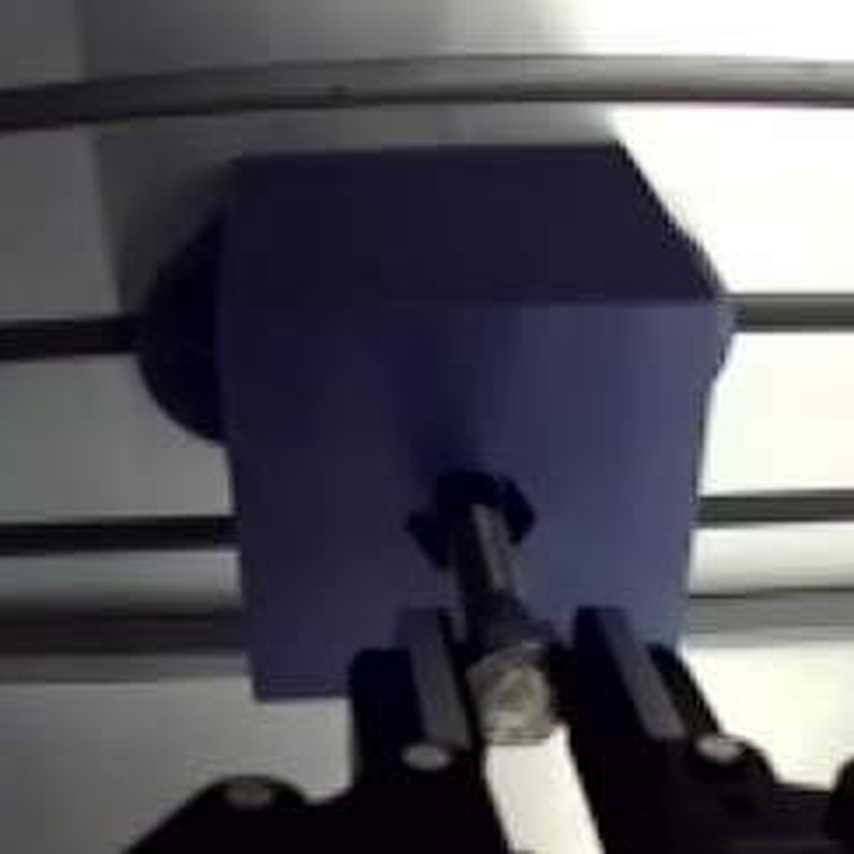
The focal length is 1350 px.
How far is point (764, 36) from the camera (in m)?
0.23
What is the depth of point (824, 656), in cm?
30.5
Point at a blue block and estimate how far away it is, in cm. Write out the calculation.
Position in the image: (477, 320)
Endpoints: (227, 431), (708, 394)
Apparent span = sqrt((708 - 227)**2 + (431 - 394)**2) = 482 px
True span ~ 7.3 cm
Distance from the camera = focal length * true span / apparent span = 1350 * 7.3 / 482 = 20.4 cm
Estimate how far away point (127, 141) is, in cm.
24.8
